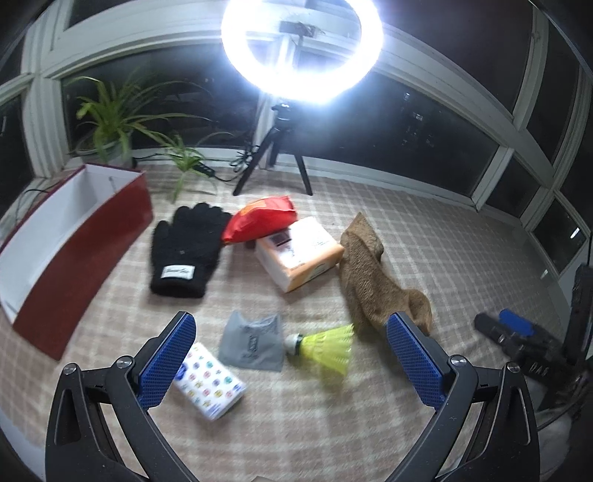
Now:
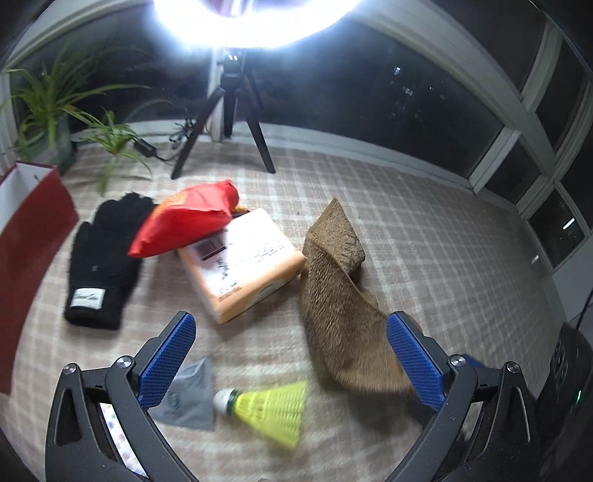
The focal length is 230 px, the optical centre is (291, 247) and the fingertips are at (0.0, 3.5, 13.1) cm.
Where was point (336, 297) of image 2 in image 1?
[367, 266]
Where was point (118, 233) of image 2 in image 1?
[199, 229]
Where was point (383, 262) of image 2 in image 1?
[397, 259]
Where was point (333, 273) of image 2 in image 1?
[365, 251]
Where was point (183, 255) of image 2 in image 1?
[260, 243]
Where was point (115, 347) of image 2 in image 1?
[197, 311]
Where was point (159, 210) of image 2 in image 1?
[247, 210]
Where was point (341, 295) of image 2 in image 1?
[370, 266]
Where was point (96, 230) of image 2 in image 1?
[177, 226]
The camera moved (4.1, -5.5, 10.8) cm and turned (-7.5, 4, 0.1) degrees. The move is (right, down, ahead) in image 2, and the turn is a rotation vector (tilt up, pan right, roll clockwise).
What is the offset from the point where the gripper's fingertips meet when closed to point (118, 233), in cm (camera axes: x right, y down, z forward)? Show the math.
Same point in image 1: (199, 229)
Lens distortion: too large to triangulate
Depth by eye ~ 22.2 cm
Right of the camera ~ -21.1 cm
Down from the camera ~ -1.8 cm
Offset = (right, down, depth) - fingertips = (-21.1, -1.8, 22.2) - (0.0, 3.5, 13.1) = (-21.1, -5.3, 9.1) cm
Would the fingertips close on that exact spot? no
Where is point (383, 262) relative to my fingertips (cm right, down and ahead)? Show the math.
Same point in image 1: (397, 259)
Lens distortion: small
Corrected for the turn = (397, 259) rotated by (7.5, -4, -0.1) degrees = (378, 229)
Shift in y = 229 - 262 = -33 px
Pixels from centre = 229 - 247 = -18 px
Depth = (focal length * move down - pixels from centre * move ahead) / shift = (230 * (-5.5) - (-18) * 10.8) / (-33) = (-1265 - (-194.4)) / (-33) = -1070.6 / (-33) = 32.4 cm
Right of the camera ~ 13.8 cm
Down from the camera ~ 2.2 cm
Offset = (right, down, depth) - fingertips = (13.8, 2.2, 32.4) - (0.0, 3.5, 13.1) = (13.8, -1.3, 19.3) cm
Would the fingertips close on that exact spot? no
